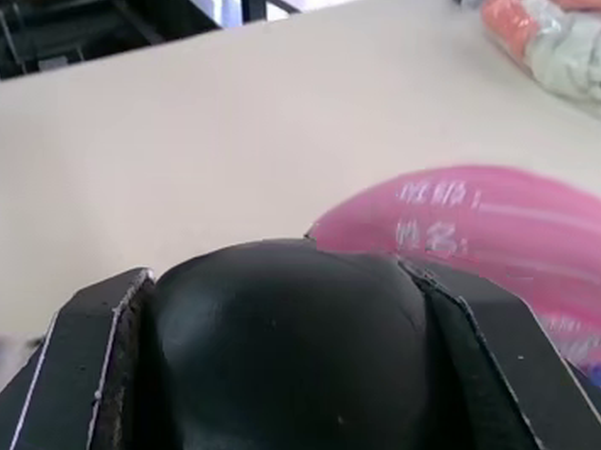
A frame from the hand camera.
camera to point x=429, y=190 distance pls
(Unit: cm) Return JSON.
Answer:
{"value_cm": 30.4}
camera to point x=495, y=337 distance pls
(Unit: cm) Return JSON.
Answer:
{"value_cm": 7.2}
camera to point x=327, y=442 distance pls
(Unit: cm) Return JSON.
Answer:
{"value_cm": 6.6}
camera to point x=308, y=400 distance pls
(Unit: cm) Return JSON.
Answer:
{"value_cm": 6.7}
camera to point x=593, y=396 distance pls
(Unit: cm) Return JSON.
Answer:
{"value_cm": 6.6}
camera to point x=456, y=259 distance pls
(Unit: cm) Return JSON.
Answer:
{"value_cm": 29.3}
